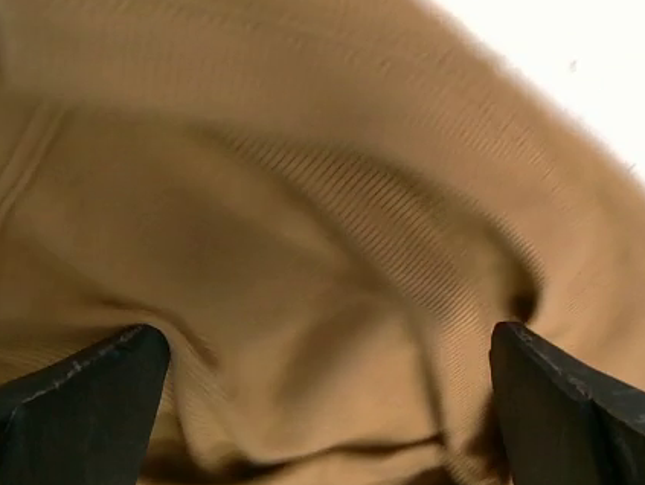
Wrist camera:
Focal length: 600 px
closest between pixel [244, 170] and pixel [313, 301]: pixel [244, 170]
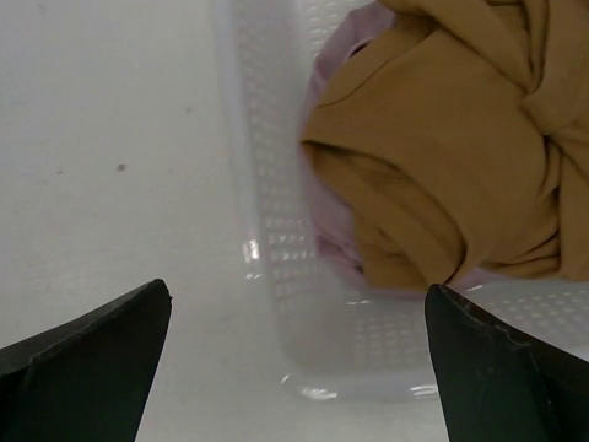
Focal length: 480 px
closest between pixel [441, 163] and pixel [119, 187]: pixel [441, 163]
